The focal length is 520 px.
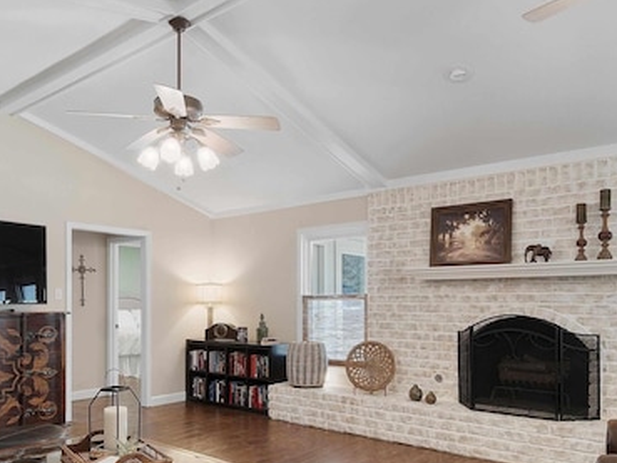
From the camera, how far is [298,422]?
17.1 ft

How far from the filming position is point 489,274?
4.56 meters

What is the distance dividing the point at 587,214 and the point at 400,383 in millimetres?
2246

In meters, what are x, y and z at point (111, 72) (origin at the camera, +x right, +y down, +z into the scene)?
(-1.58, -1.25, 4.31)

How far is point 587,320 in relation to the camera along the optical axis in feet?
13.7

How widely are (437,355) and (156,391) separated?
11.2ft

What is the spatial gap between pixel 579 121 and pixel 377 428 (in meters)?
3.06

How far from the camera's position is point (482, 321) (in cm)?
467

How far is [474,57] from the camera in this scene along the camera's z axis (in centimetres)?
362

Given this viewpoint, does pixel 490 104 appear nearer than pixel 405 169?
Yes

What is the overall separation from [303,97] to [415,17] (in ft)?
4.22

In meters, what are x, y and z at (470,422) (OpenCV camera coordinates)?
(1.36, 1.60, 4.21)

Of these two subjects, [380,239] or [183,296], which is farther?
[183,296]

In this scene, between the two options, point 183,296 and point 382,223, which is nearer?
point 382,223

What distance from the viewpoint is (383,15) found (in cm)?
335

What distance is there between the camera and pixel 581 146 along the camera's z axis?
4.34m

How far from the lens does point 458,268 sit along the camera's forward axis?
15.4 ft

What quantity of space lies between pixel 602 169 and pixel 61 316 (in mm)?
4897

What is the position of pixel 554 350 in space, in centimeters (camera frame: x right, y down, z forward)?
(206, 101, 430)

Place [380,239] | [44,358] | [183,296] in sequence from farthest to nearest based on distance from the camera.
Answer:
[183,296] > [380,239] > [44,358]

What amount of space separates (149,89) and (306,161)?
1.67m

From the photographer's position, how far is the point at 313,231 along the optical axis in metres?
6.12

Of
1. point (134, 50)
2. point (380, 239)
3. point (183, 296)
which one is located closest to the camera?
point (134, 50)
